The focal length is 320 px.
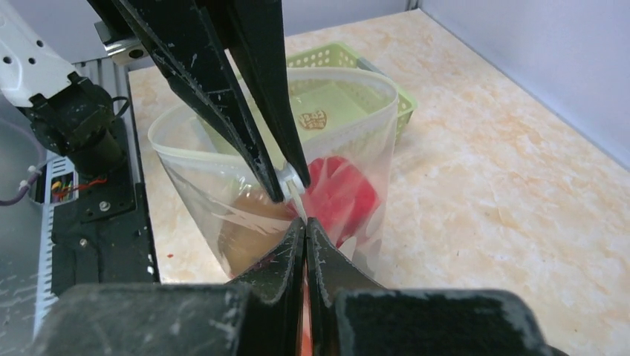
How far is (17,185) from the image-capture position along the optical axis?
0.468 m

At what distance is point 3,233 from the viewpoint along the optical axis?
419 millimetres

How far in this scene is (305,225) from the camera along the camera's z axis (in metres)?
0.135

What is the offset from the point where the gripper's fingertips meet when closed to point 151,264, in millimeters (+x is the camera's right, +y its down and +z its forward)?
(-202, 86, 253)

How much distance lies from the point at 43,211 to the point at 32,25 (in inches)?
14.84

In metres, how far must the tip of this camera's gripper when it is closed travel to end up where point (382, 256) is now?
0.291

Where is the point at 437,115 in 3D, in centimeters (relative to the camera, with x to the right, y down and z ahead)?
(22.1, -11.7, 57.7)

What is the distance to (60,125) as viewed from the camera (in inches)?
14.62

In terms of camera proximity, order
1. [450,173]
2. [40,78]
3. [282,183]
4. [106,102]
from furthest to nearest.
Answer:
[450,173] → [106,102] → [40,78] → [282,183]

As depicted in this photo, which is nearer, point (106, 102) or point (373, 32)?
point (106, 102)

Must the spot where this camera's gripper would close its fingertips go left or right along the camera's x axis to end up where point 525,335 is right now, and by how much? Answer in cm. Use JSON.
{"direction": "right", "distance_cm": 2.4}

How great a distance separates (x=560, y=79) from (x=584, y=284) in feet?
1.269

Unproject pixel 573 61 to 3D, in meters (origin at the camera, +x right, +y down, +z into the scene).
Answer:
(0.453, -0.209, 0.557)

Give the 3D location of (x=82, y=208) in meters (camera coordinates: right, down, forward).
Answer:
(-0.322, 0.039, 0.440)

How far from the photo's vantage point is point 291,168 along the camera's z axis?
134 mm

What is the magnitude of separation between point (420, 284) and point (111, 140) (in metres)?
0.465

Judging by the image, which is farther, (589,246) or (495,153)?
(495,153)

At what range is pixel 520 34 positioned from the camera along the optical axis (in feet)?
2.058

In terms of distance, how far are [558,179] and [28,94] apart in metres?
0.711

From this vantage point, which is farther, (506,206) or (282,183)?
(506,206)

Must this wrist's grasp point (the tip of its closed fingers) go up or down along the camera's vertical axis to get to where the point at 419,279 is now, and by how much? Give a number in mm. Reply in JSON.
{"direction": "down", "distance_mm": 102}

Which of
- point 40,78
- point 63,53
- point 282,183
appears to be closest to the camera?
point 282,183

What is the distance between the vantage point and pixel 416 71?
25.81 inches

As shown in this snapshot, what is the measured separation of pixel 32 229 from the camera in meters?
0.425

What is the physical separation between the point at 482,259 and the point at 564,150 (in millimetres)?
277

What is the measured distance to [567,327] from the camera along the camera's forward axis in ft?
1.199

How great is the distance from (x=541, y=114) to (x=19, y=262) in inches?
32.91
